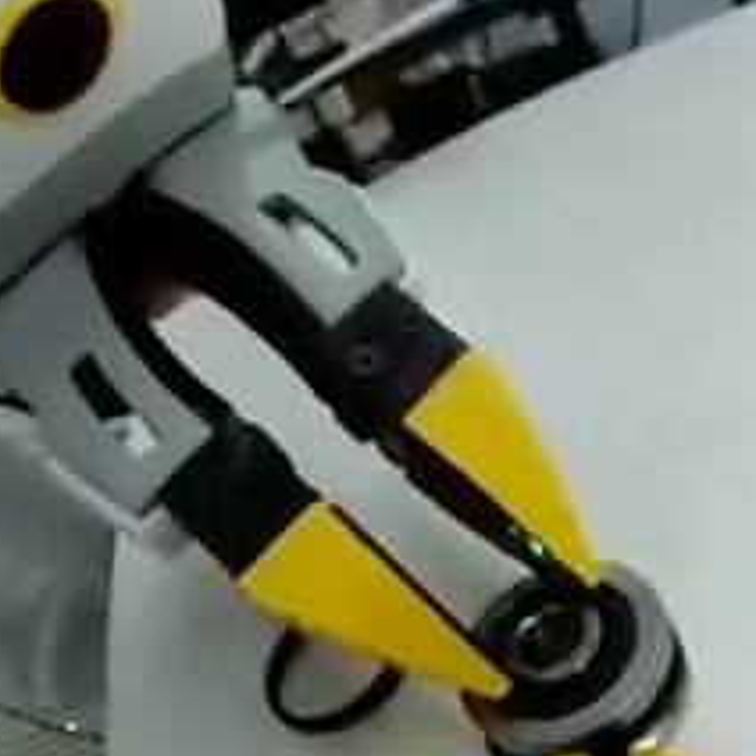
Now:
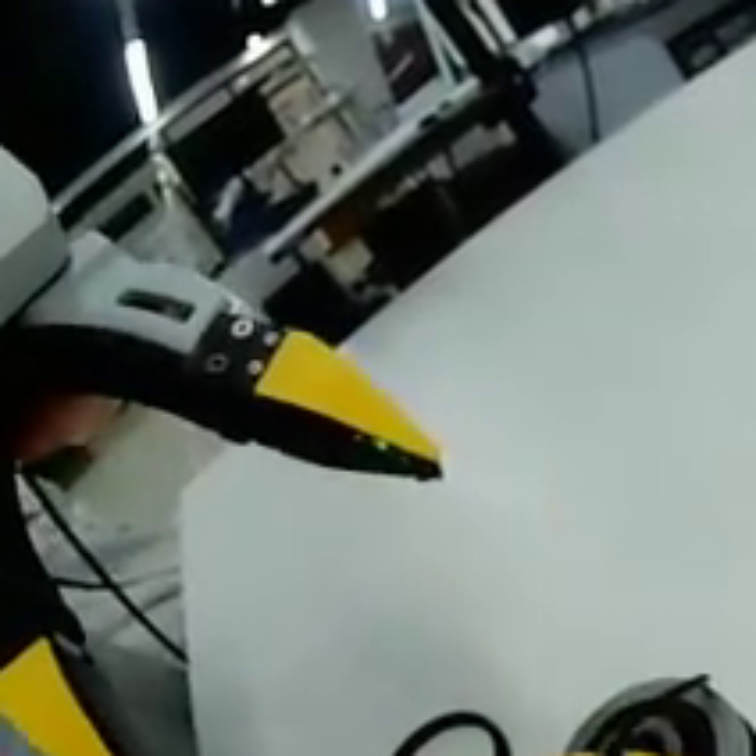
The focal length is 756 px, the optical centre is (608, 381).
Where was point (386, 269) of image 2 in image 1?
[401, 143]
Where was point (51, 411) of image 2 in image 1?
moved
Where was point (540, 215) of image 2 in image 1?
[564, 111]
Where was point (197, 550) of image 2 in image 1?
hidden
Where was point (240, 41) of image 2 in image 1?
out of view
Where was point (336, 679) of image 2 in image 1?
hidden
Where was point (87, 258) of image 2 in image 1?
moved
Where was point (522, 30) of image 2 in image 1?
out of view
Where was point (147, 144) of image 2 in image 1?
out of view
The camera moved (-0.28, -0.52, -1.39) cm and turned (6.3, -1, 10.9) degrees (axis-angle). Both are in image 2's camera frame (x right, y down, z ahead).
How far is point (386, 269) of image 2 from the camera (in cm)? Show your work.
Same point in image 1: (401, 143)
Lens distortion: too large to triangulate
Depth ≈ 347.8 cm
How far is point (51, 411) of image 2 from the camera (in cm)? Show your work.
Same point in image 1: it moved, so can't triangulate
Depth ≈ 19.3 cm
